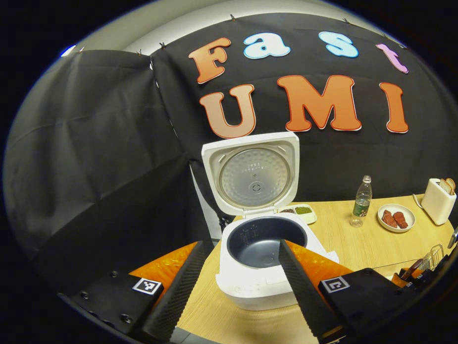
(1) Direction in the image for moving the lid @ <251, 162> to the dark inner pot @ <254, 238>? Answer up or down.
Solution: down
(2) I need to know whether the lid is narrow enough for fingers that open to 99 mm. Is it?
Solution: No
